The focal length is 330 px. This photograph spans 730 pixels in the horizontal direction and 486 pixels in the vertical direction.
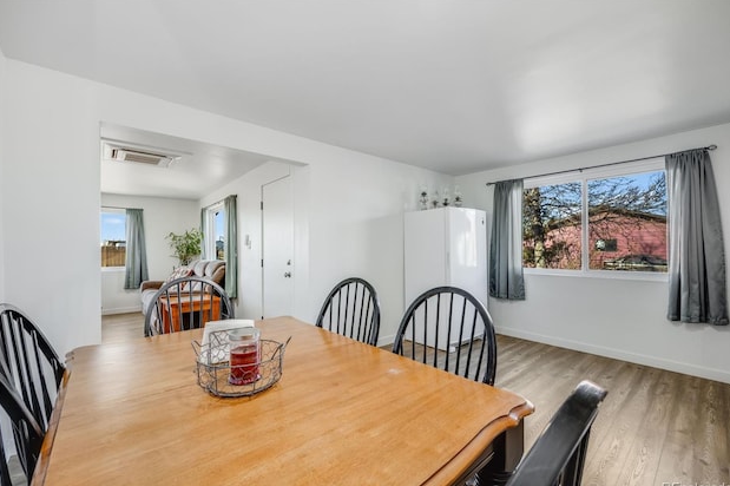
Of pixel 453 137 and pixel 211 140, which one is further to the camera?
pixel 453 137

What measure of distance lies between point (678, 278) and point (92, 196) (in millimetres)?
4761

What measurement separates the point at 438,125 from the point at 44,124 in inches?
110

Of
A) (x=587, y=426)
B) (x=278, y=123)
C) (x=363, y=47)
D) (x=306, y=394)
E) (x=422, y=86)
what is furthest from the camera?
(x=278, y=123)

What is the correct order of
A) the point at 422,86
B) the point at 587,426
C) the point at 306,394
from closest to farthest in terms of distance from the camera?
the point at 587,426, the point at 306,394, the point at 422,86

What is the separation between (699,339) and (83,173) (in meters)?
5.08

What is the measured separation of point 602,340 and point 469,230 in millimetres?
1799

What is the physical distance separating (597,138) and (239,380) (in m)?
3.77

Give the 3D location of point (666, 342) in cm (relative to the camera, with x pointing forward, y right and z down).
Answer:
(316, 287, 95)

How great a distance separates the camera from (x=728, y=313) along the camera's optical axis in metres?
2.86

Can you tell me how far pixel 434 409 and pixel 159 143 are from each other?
3.51m

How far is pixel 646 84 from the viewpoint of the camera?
222cm

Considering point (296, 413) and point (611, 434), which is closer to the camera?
point (296, 413)

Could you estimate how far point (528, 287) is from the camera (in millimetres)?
4155

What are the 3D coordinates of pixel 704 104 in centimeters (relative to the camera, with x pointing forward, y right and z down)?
(253, 256, -105)

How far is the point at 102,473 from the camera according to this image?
63 cm

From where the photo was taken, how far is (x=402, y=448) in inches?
28.4

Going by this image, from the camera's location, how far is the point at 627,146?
3428mm

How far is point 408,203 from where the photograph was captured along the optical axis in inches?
170

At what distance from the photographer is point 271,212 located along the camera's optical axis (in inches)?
159

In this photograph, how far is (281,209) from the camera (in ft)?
12.6

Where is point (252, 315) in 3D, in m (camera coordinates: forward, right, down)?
(4.52, -1.56, 1.01)

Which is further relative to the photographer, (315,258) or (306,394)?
(315,258)
